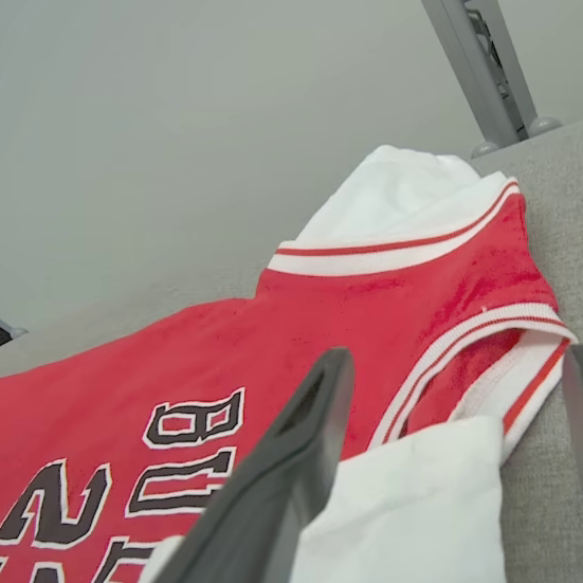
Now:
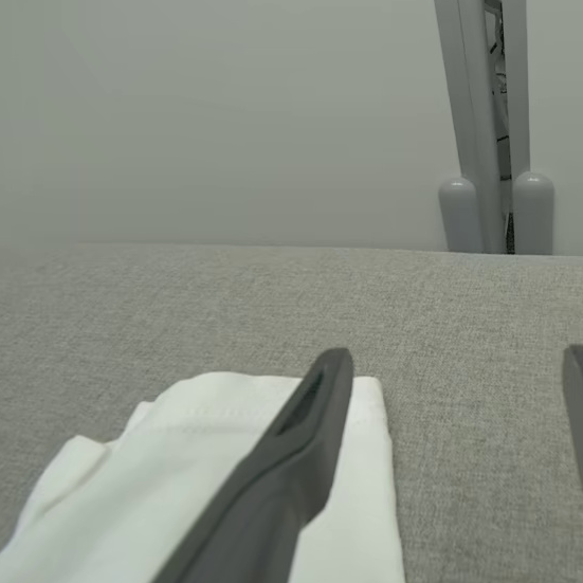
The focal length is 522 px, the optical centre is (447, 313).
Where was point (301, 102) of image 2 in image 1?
[347, 122]
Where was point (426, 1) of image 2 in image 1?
[418, 12]
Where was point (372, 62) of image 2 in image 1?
[391, 73]
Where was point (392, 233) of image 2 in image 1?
hidden
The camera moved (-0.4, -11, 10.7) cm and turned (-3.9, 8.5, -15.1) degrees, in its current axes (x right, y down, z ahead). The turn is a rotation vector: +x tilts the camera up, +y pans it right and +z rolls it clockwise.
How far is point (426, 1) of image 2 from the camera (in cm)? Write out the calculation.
Match in image 1: (418, 12)
Lens distortion: small
Without the rotation = (418, 12) rotated by (3.9, -8.5, 15.1) degrees = (426, -47)
Parallax in y = -47 − 1 = -48 px
Pixels from centre = -47 − 313 = -360 px
Depth = (focal length × move down − pixels from centre × move ahead) / parallax = (522 × (-11) − (-360) × 10.7) / (-48) = (-5742 − (-3852)) / (-48) = -1890 / (-48) = 39.4 cm
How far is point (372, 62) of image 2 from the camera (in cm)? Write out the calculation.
Match in image 1: (391, 73)
Lens distortion: small
Without the rotation = (391, 73) rotated by (3.9, -8.5, 15.1) degrees = (382, 7)
Parallax in y = 7 − 62 = -55 px
Pixels from centre = 7 − 313 = -306 px
Depth = (focal length × move down − pixels from centre × move ahead) / parallax = (522 × (-11) − (-306) × 10.7) / (-55) = (-5742 − (-3274.2)) / (-55) = -2467.8 / (-55) = 44.9 cm
